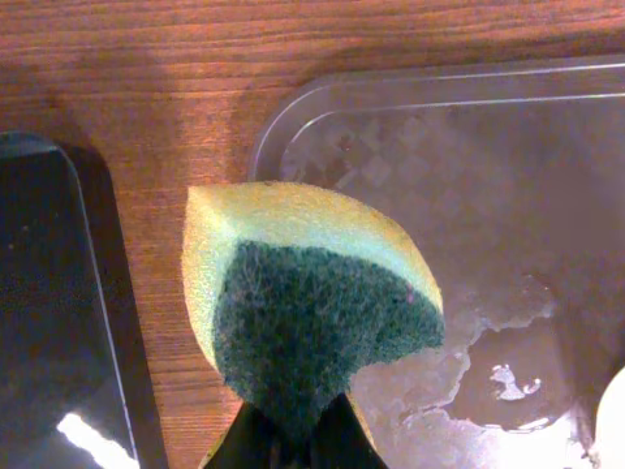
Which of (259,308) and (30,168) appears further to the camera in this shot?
(30,168)

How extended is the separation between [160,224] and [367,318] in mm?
177

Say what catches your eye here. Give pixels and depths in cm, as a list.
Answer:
- yellow-green sponge (306, 300): 7.0 cm
- tray floor (495, 378): 23.1 cm

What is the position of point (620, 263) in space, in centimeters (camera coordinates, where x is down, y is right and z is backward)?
(1.5, 15.6, -21.7)

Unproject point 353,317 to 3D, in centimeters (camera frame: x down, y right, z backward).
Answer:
(1.4, 0.7, -7.2)

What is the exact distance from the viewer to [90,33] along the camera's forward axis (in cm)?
20.9

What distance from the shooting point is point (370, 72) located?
0.646 feet

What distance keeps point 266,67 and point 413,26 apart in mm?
73

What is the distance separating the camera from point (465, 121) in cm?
20.7

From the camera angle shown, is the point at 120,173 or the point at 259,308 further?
the point at 120,173

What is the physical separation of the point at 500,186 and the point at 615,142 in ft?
0.186

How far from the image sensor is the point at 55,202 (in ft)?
0.731

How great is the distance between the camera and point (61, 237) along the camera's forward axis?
0.744ft

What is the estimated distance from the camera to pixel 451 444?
0.788ft

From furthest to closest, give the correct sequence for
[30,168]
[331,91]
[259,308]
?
[30,168] → [331,91] → [259,308]

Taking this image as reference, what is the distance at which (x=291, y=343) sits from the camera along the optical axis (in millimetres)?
71

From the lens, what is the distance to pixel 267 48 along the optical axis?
0.207 meters

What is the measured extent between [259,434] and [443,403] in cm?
19.9
